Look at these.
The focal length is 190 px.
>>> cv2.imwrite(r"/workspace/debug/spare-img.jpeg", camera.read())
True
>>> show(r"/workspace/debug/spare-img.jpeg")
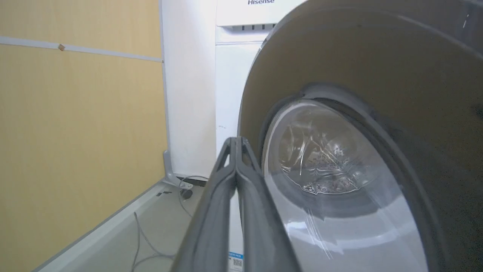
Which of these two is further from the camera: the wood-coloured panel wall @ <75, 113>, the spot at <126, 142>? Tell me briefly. It would be the spot at <126, 142>.
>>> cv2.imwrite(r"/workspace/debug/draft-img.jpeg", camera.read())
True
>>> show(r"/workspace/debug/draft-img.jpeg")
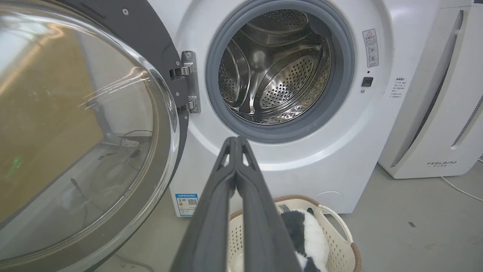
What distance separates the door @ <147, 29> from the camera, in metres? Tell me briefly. 0.270 m.
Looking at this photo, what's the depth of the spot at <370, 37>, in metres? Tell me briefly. Depth: 0.374 m.
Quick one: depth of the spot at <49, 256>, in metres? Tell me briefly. 0.223 m.
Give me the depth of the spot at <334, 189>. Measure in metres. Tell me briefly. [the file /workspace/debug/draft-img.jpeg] Depth: 0.564 m.
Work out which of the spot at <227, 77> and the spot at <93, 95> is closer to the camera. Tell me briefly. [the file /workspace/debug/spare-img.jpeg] the spot at <227, 77>
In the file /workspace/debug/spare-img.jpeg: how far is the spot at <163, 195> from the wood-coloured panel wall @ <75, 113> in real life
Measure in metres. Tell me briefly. Straight line: 0.660 m.
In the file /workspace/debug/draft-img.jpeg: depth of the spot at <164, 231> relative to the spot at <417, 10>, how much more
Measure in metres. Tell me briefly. The spot at <164, 231> sits 0.277 m further back.
